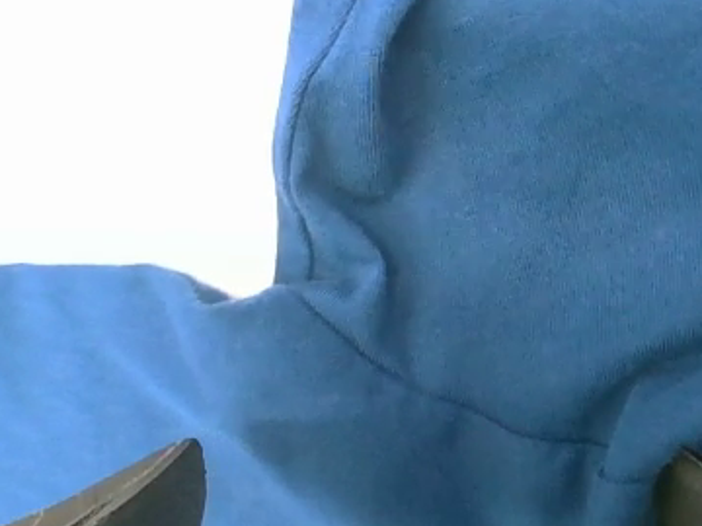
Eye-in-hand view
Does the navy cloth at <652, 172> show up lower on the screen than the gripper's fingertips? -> No.
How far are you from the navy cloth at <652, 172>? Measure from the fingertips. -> The gap between the jaw tips and the navy cloth at <652, 172> is about 6.7 cm.
